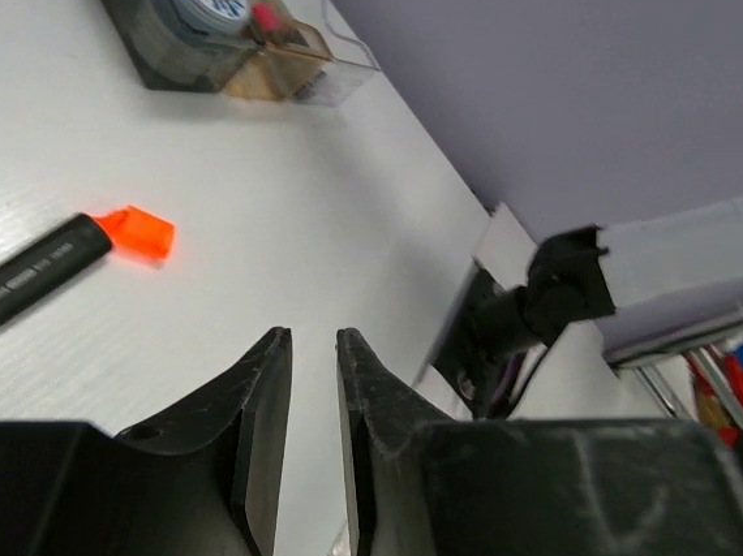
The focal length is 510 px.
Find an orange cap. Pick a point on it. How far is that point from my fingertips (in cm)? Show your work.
Where the fingertips would meet: pixel (312, 336), depth ≈ 14.9 cm
Orange cap: pixel (147, 235), depth ≈ 30.6 cm
Ahead = object depth - fingertip depth = 30.6 - 14.9 = 15.7 cm
Right of the fingertips ≈ -10.5 cm
Down from the fingertips ≈ -4.4 cm
Distance = sqrt(ahead^2 + right^2 + down^2) = sqrt(15.7^2 + (-10.5)^2 + (-4.4)^2) = 19.4 cm
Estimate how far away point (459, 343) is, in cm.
50.1
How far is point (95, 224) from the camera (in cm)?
28.0
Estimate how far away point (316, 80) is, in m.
0.485
